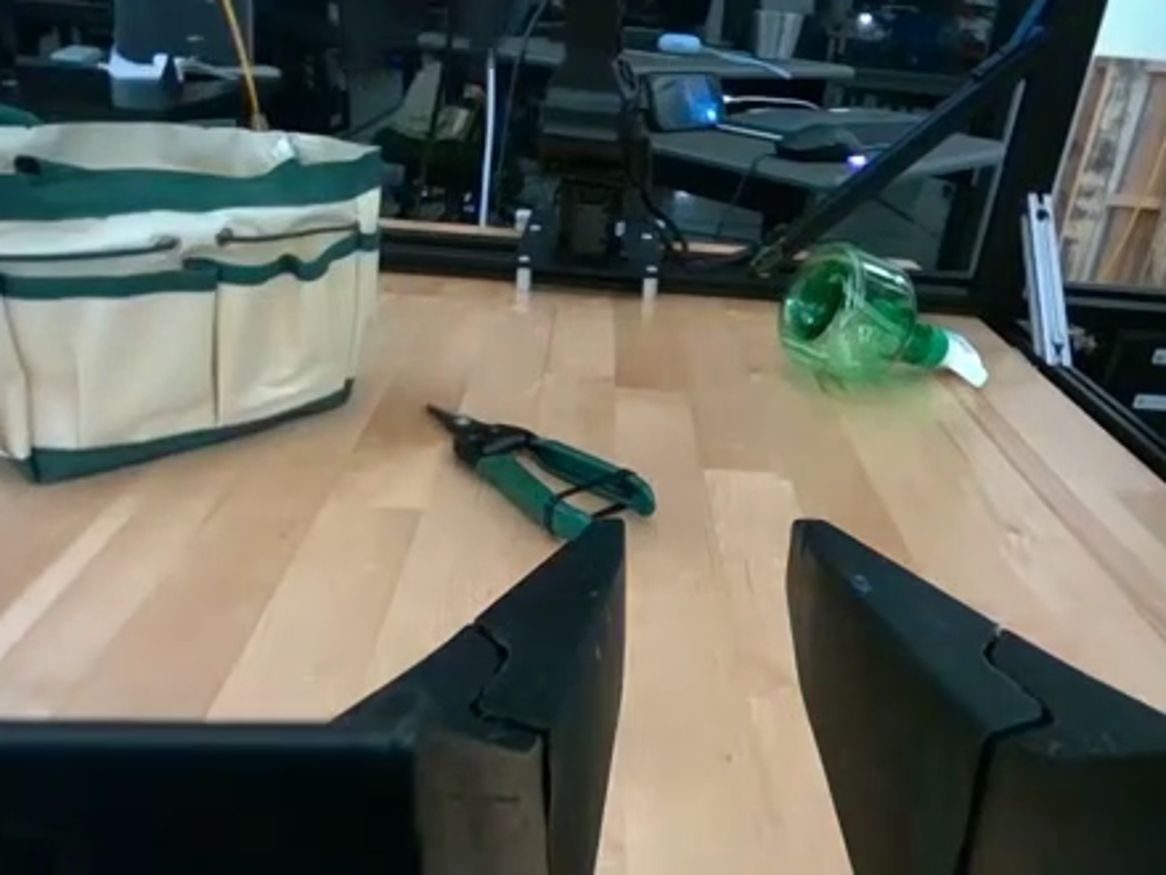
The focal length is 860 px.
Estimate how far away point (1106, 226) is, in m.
3.437
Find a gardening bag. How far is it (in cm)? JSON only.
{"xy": [128, 279], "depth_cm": 38.4}
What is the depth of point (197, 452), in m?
0.444
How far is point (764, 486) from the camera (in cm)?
46.9
